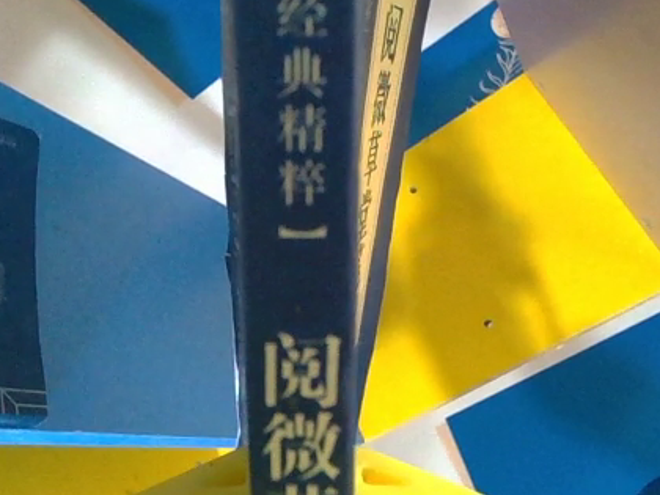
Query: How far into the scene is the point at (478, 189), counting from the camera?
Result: 48.9 centimeters.
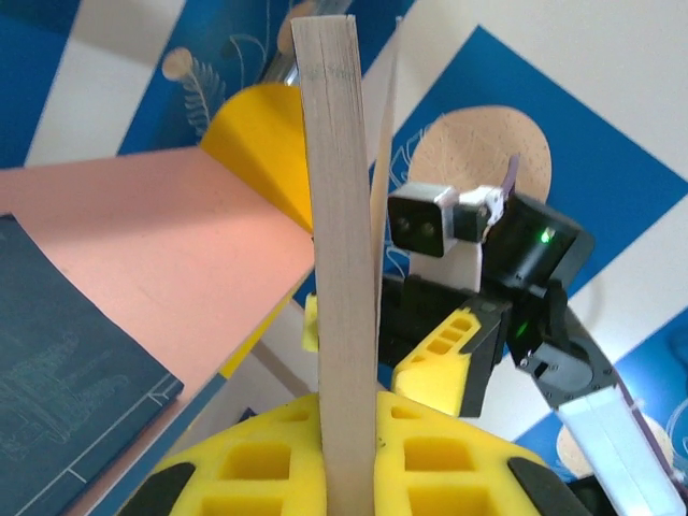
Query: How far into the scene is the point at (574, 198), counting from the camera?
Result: 68.5 centimeters.
